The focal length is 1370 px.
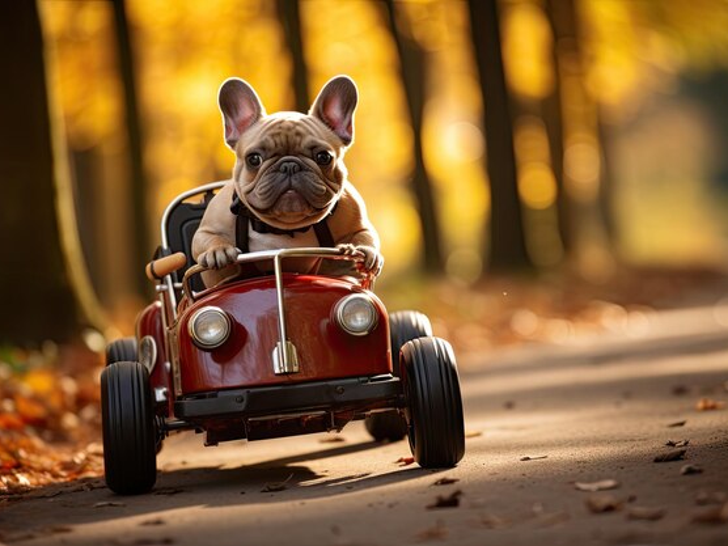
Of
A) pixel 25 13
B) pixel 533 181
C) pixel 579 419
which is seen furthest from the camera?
pixel 533 181

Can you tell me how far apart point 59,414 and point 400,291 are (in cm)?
1138

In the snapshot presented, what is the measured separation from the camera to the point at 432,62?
3210cm

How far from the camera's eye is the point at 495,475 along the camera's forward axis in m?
6.76

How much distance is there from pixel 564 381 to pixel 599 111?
82.9 ft

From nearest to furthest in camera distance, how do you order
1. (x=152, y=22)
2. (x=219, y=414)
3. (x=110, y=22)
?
(x=219, y=414) → (x=110, y=22) → (x=152, y=22)

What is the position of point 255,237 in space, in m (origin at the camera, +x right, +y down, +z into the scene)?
(-0.58, -0.19, 7.40)

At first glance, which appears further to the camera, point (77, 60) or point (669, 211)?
point (669, 211)

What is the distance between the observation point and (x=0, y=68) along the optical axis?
12.8 metres

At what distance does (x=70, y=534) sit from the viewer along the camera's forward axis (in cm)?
588

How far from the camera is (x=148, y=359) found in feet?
26.9

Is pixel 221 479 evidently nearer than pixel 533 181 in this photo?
Yes

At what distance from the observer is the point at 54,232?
12.9m

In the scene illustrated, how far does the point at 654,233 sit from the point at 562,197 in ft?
137

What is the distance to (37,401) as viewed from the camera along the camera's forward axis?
434 inches

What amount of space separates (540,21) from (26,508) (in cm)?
2455

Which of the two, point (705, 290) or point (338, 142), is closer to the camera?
point (338, 142)

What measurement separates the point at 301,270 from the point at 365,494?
4.84ft

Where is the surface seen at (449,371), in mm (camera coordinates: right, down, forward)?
(434, 497, 6944)

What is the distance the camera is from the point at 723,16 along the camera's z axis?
29060mm

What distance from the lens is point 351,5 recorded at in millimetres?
27937

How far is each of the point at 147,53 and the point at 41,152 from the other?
1521cm

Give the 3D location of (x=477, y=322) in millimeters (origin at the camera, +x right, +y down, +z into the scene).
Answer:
(1614, 709, 19572)
